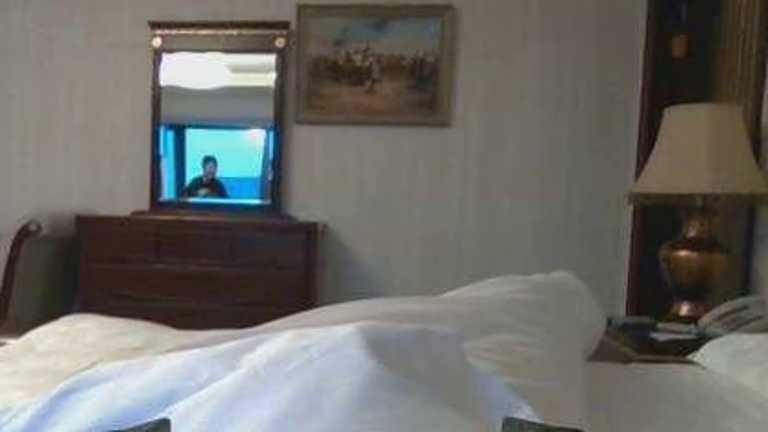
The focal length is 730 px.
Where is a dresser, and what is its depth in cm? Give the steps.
Location: (187, 270)
Endpoints: (78, 271), (316, 271)
Size in the image = 316 - 78 = 238 px
Real size: about 110.4 cm
Distance = focal length * real size / size in the image = 730 * 110.4 / 238 = 338.6 cm
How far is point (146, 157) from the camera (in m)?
3.76
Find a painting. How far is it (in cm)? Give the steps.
Location: (375, 61)
Endpoints: (298, 65), (451, 65)
Size in the image = 451 - 298 = 153 px
Real size: about 75.8 cm
Distance = focal length * real size / size in the image = 730 * 75.8 / 153 = 361.7 cm
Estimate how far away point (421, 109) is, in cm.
361.1
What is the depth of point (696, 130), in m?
2.25
